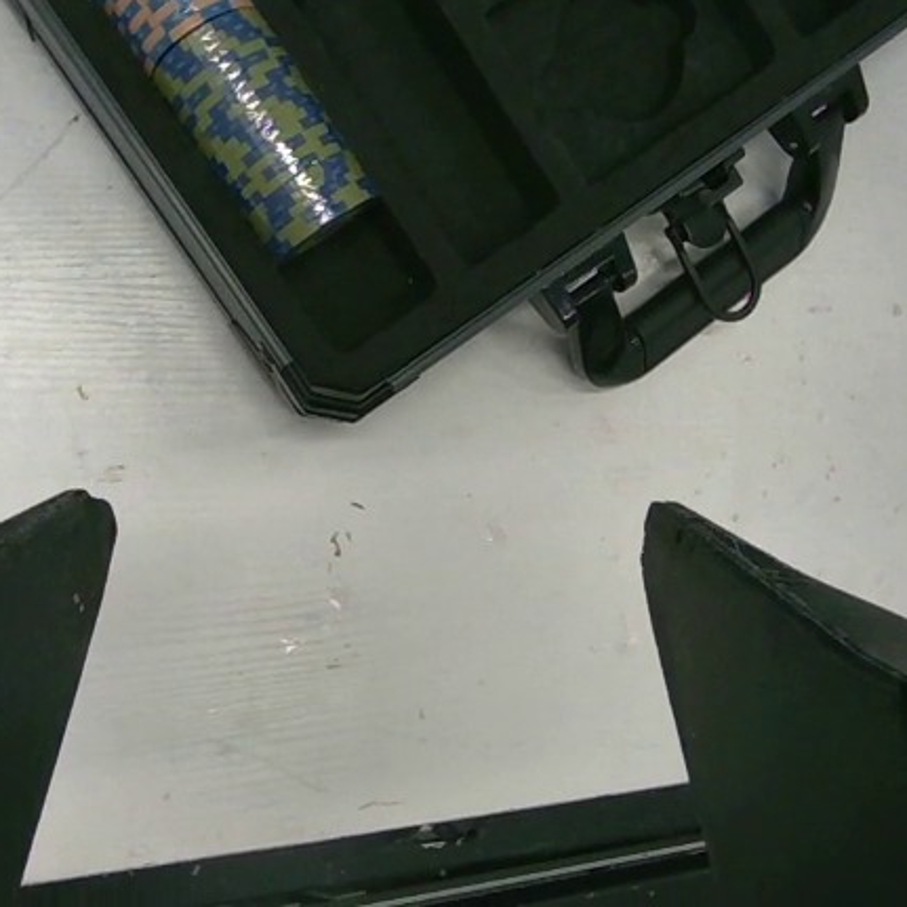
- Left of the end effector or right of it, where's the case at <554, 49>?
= right
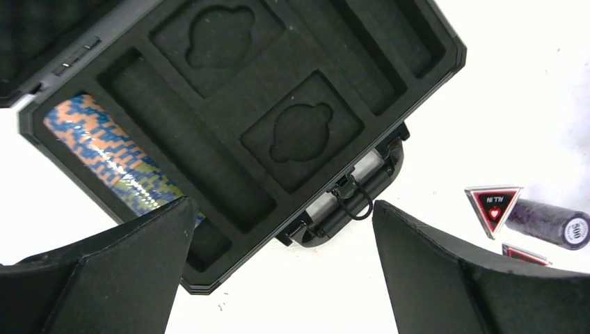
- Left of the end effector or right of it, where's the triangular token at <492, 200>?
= right
